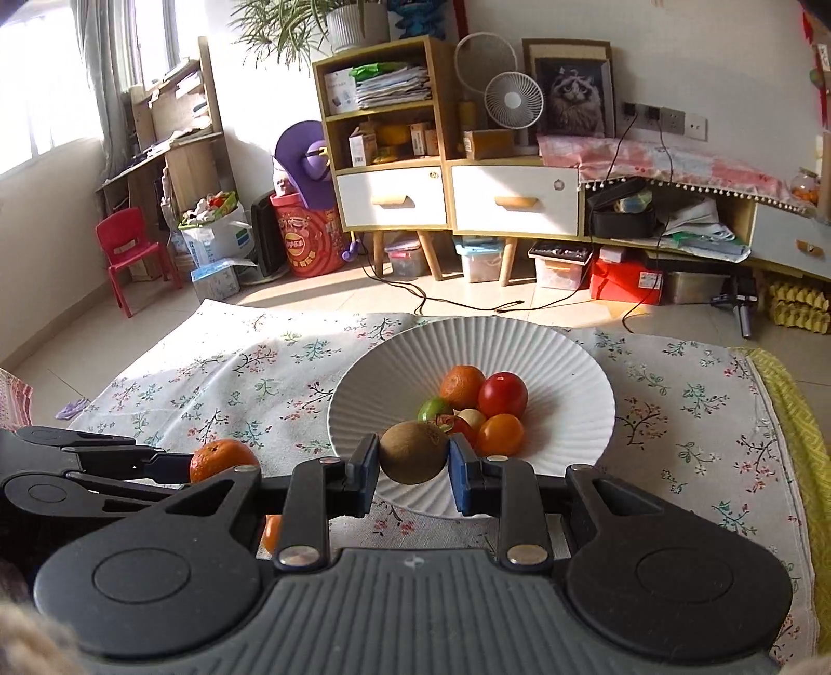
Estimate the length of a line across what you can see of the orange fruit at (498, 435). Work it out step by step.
True size ≈ 3.2 cm
Endpoints: (477, 435), (523, 435)
Apparent size = 523 - 477 = 46 px
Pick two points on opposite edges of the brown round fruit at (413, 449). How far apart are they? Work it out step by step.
True size ≈ 2.2 cm
Endpoints: (410, 484), (416, 421)
Apparent size = √((416 - 410)² + (484 - 421)²) = 63 px
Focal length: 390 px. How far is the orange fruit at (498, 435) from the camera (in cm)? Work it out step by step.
Distance = focal length × true size / apparent size = 390 × 3.2 / 46 = 27.1 cm
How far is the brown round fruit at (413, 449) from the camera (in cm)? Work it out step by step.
Distance = focal length × true size / apparent size = 390 × 2.2 / 63 = 13.6 cm
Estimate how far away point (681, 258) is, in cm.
88.6
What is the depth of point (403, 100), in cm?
93.2
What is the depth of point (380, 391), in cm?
31.7
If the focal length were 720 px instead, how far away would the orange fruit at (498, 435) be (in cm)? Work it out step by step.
Distance = focal length × true size / apparent size = 720 × 3.2 / 46 = 50.1 cm
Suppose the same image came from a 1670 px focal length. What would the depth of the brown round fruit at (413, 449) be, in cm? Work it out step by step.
Distance = focal length × true size / apparent size = 1670 × 2.2 / 63 = 58.3 cm
